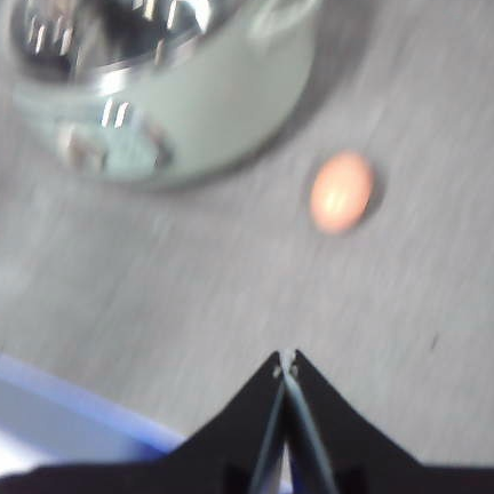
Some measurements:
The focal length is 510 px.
wrist cam: the lid located at (47, 37) above or below the jaws' center line, how far
[millimetres] Reply in plain English. -> In the wrist camera image, the vertical offset of the lid located at (47, 37) from the gripper's pointing line is 94 mm up.
Estimate the distance between the fingertips and the egg located at (344, 180). [millimetres] Reply in plain English. -> From the fingertips, the distance to the egg located at (344, 180) comes to 262 mm.
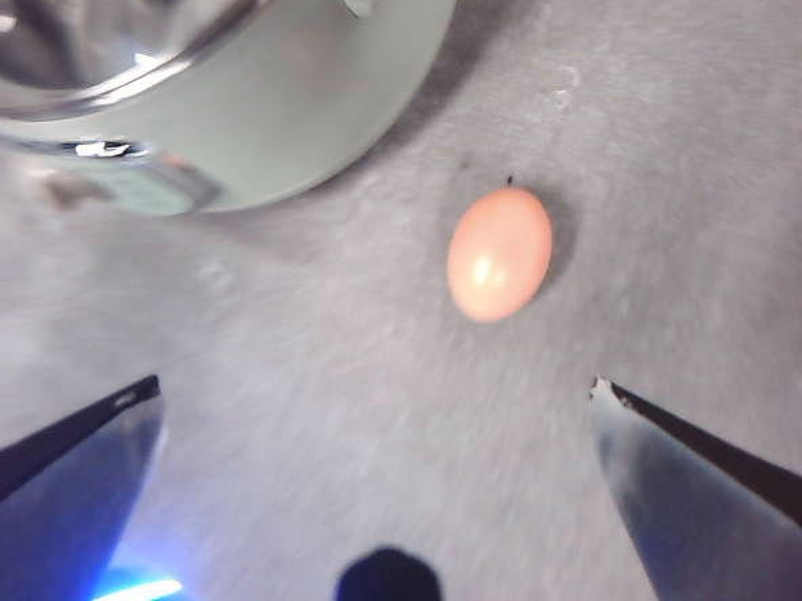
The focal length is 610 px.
wrist cam: the pot located at (165, 83) above or below the jaws' center line, how far
[millimetres] Reply in plain English. -> In the wrist camera image, the vertical offset of the pot located at (165, 83) from the gripper's pointing line is 58 mm up.
Estimate the distance between the fingertips and the lid located at (48, 33). [millimetres] Reply in plain English. -> From the fingertips, the distance to the lid located at (48, 33) comes to 289 mm.
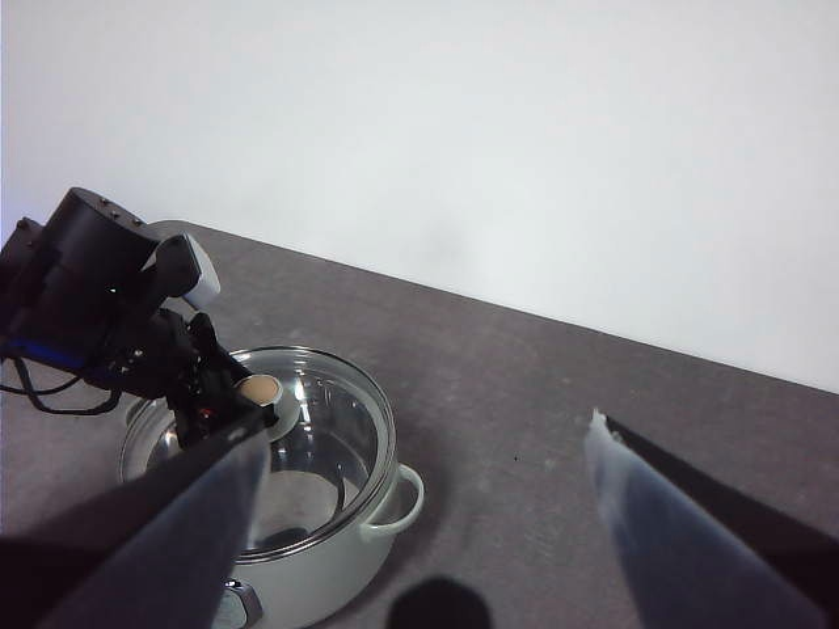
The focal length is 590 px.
wrist cam: the pot located at (292, 544) above or below the jaws' center line, how far
[millimetres] Reply in plain English. -> In the wrist camera image, the vertical offset of the pot located at (292, 544) from the gripper's pointing line is 258 mm down.
